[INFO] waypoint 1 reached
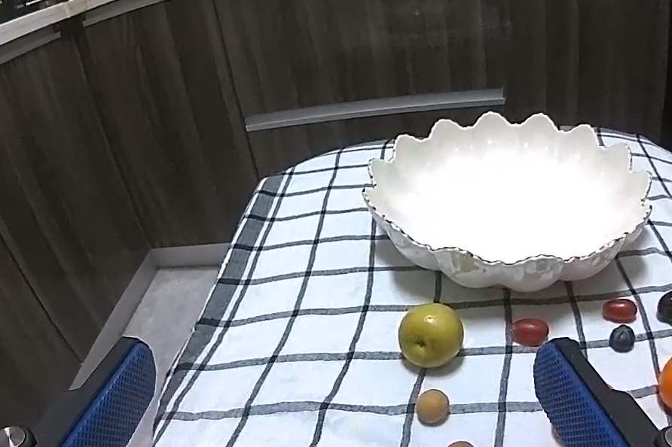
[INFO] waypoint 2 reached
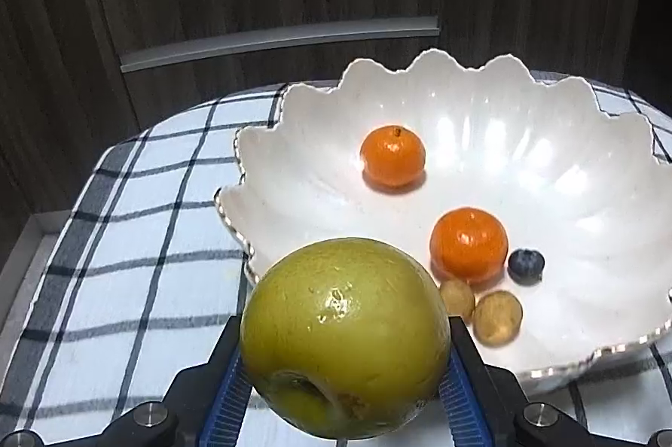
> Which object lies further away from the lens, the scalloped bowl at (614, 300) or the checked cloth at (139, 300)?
the checked cloth
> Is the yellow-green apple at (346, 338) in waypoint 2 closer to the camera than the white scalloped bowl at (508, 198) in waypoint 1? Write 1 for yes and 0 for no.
1
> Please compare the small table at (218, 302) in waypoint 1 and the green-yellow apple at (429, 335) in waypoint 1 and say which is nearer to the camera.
the green-yellow apple
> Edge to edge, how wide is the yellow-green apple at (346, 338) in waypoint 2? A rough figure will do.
about 2 inches
